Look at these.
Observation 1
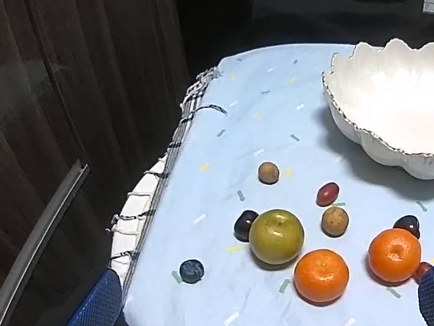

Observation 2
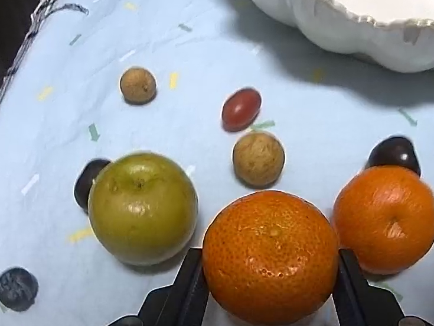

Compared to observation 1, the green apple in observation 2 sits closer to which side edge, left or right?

left

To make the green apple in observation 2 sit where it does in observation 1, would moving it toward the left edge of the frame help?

no

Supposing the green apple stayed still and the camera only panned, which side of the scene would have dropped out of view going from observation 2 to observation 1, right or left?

right

